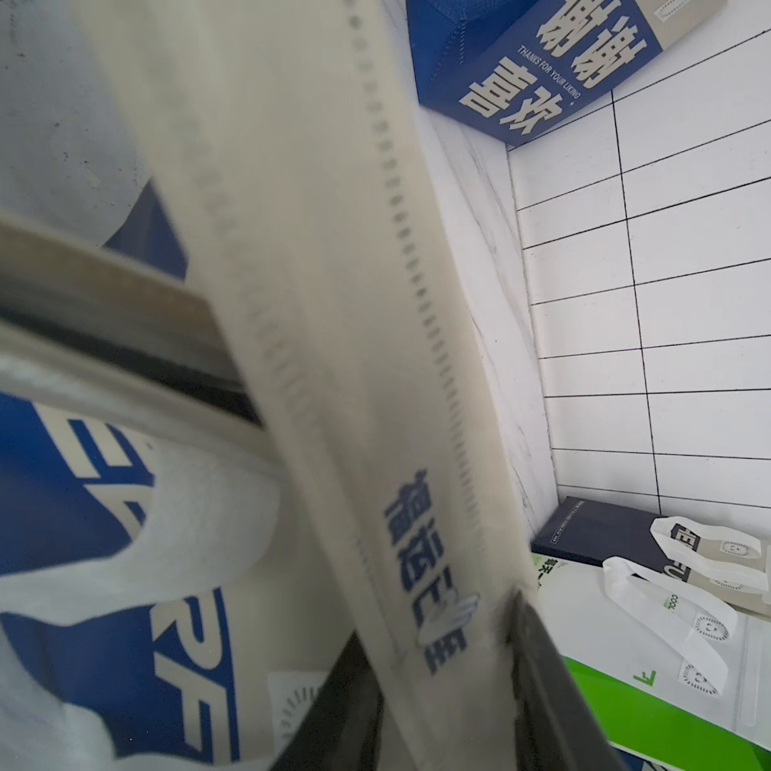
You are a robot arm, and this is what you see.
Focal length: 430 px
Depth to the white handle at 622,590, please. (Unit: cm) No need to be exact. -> Roughly 44 cm
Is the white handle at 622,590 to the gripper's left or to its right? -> Right
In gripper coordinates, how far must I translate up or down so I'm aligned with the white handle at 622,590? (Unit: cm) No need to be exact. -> 28 cm down
